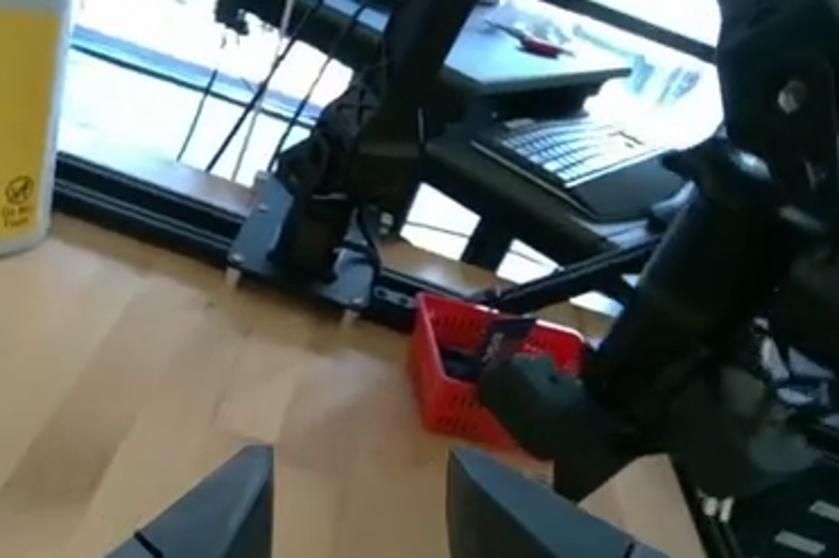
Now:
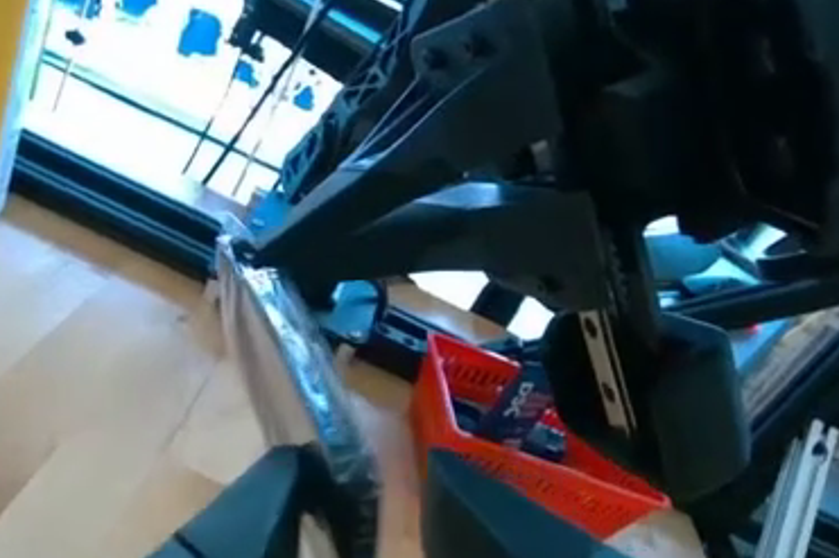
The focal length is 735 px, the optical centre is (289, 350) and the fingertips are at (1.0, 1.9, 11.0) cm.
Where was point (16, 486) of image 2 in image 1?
[108, 459]
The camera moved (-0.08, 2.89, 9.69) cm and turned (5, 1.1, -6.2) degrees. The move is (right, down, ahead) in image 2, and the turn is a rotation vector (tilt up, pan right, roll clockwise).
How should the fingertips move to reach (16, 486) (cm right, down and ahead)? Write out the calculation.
Same point in image 1: (108, 459)
Lens distortion: small
With the camera's turn undone = (108, 459) rotated by (-5, -1.1, 6.2) degrees = (76, 505)
Shift in x = 76 - 16 = 60 px
Pixels from centre = 76 - 289 = -213 px
Depth = (focal length * move right - pixels from centre * move ahead) / shift = (735 * (-0.08) - (-213) * 9.69) / 60 = (-58.8 - (-2063.97)) / 60 = 2005.17 / 60 = 33.4 cm
Right of the camera = (x - centre x) * depth / focal length = (16 - 289) * 33.4 / 735 = -12.4 cm
Down from the camera = (y - centre y) * depth / focal length = (486 - 350) * 33.4 / 735 = 6.2 cm
Offset = (right, down, depth) - fingertips = (-12.4, 6.2, 33.4) - (1.0, 1.9, 11.0) = (-13.4, 4.3, 22.4) cm
Between the fingers? no
